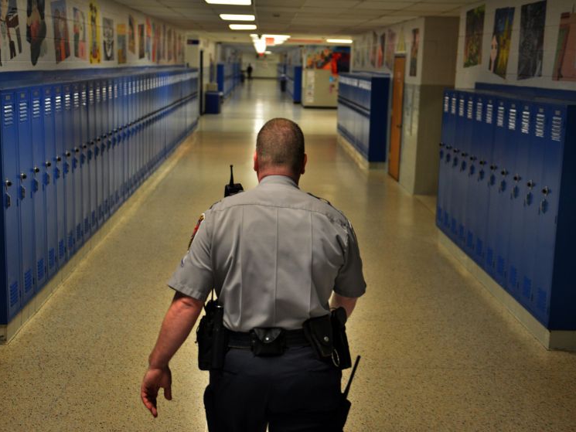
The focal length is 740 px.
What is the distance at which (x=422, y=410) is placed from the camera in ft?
12.8

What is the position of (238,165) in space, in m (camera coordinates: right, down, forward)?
(-0.86, -0.88, 12.90)

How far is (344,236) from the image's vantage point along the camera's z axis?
2.23 meters

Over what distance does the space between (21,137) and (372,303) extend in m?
2.80

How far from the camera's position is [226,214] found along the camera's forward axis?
2178mm

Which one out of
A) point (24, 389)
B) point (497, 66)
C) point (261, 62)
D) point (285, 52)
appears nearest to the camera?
point (24, 389)

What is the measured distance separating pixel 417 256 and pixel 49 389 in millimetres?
4063

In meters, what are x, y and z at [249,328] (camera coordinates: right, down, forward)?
(-0.11, 0.33, 2.17)

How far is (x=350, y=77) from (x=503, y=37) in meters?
8.88

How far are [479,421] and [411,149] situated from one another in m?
7.47

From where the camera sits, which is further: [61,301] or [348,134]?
[348,134]

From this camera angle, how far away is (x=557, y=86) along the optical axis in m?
5.65

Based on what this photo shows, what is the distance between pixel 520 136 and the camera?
541 cm

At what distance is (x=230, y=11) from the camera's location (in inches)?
410

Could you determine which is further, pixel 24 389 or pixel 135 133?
pixel 135 133

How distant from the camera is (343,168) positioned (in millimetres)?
13104

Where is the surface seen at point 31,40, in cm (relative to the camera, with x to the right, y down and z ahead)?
(-215, -147, 617)

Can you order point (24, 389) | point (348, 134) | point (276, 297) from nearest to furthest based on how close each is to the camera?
1. point (276, 297)
2. point (24, 389)
3. point (348, 134)

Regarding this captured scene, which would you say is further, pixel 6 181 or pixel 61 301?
pixel 61 301

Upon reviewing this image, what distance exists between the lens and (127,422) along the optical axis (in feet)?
12.0

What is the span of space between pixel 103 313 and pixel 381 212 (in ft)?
15.5

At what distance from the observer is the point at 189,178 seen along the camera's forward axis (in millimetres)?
11408

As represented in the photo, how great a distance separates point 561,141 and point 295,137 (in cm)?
294
